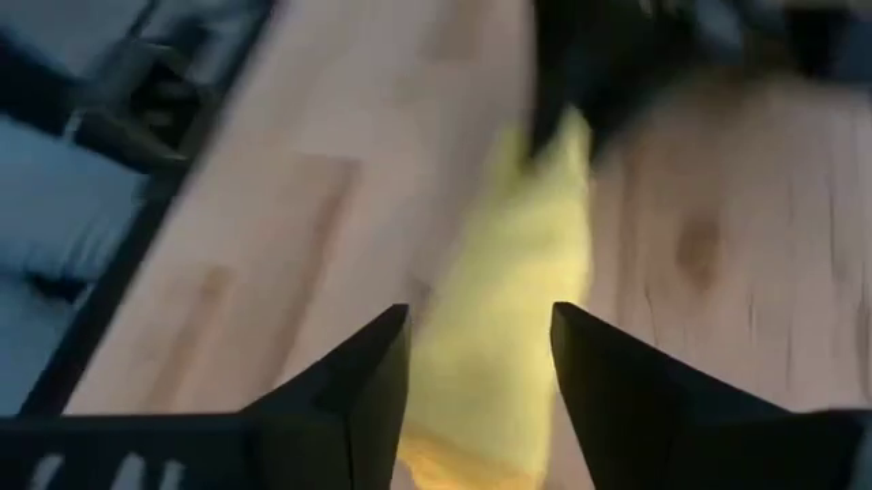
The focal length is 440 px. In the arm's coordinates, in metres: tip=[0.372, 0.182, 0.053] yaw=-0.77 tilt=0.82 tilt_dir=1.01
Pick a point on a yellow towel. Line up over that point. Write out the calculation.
Yellow towel: pixel (477, 428)
Going straight down, the gripper lands at: (503, 366)
Gap right in the image ≈ -0.011 m
Gap up in the image ≈ -0.022 m
Image right, in the arm's axes = (cos(yaw), sin(yaw)) = (cos(-0.77), sin(-0.77)) = (0.718, -0.696)
Image up, in the arm's axes = (-sin(yaw), cos(yaw)) = (0.696, 0.718)
Move = gap right * image right + gap up * image up = -0.011 * (0.718, -0.696) + (-0.022) * (0.696, 0.718) = (-0.023, -0.008) m
New position = tip + move = (0.372, 0.182) + (-0.023, -0.008) = (0.349, 0.174) m
Distance to move = sqrt((-0.023)^2 + (-0.008)^2) = 0.024 m
Lined up before moving (within 0.02 m)? 0.024 >= 0.02, so no
